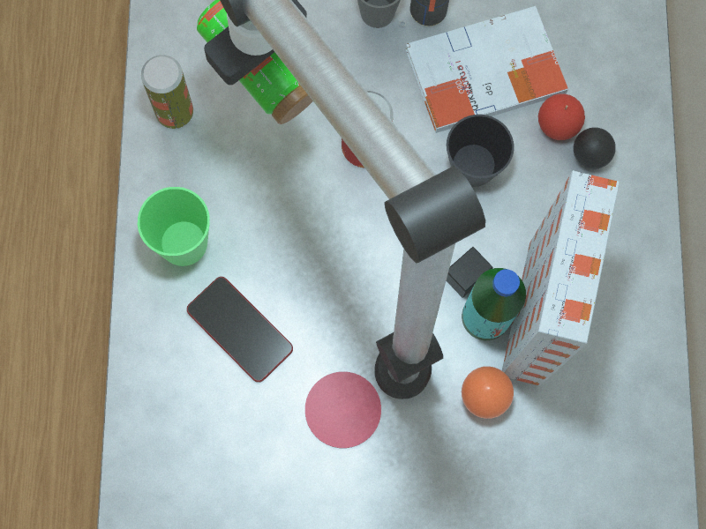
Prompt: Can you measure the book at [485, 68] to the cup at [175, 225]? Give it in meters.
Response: Roughly 0.48m.

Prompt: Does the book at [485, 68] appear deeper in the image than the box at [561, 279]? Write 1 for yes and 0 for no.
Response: 1

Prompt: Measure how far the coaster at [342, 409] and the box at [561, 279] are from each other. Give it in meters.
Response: Roughly 0.39m.

